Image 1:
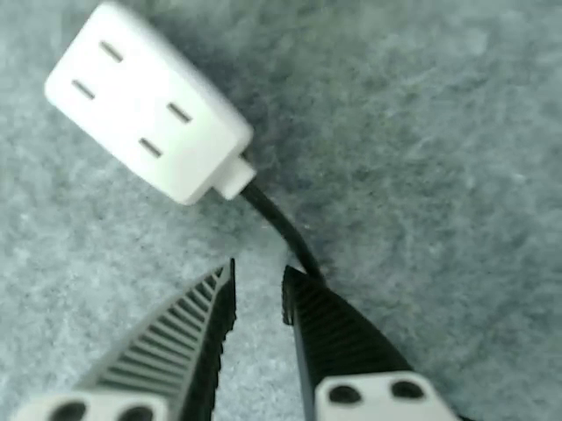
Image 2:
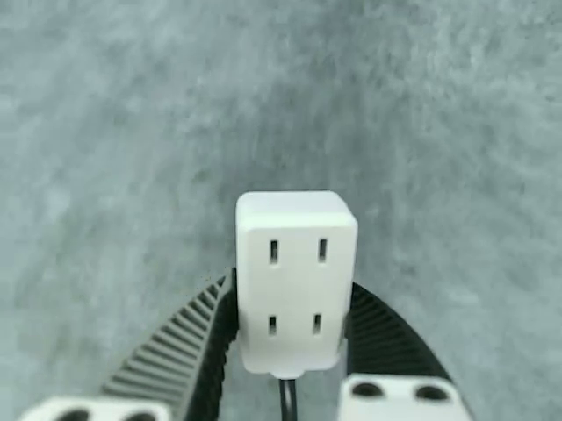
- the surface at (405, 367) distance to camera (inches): 3
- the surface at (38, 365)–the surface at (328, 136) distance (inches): 5
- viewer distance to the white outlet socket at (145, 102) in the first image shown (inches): 4
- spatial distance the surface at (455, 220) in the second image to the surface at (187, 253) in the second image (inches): 4
